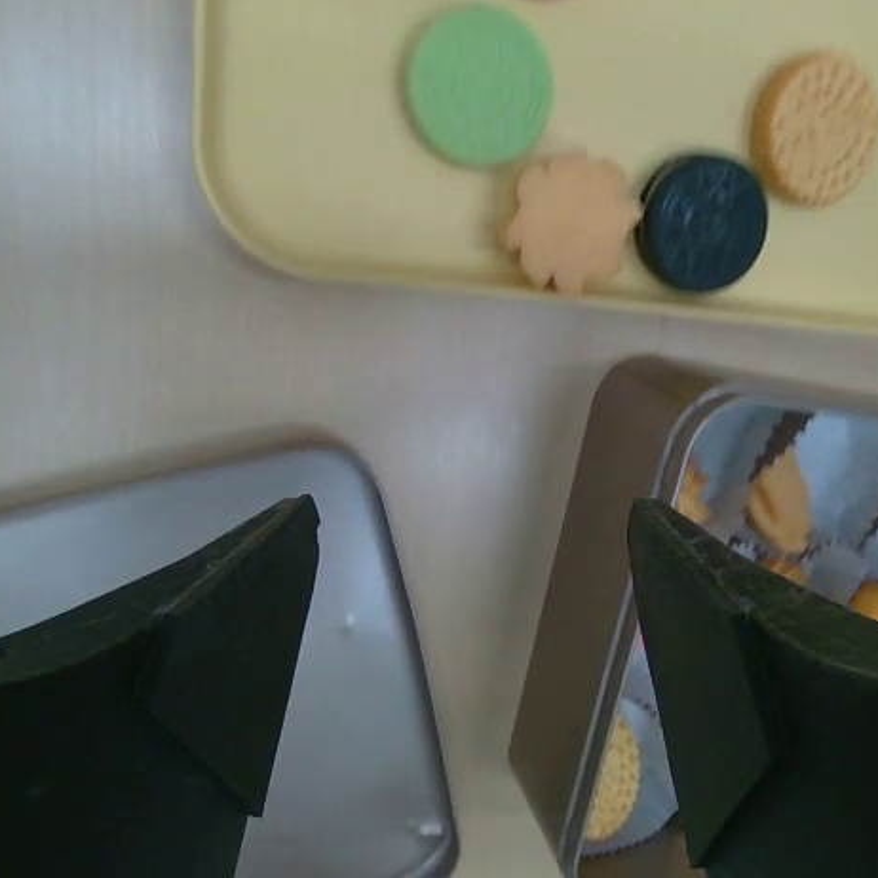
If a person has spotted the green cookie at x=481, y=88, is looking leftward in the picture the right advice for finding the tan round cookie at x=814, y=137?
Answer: no
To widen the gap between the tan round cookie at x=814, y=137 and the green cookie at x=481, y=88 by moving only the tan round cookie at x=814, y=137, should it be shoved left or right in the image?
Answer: right
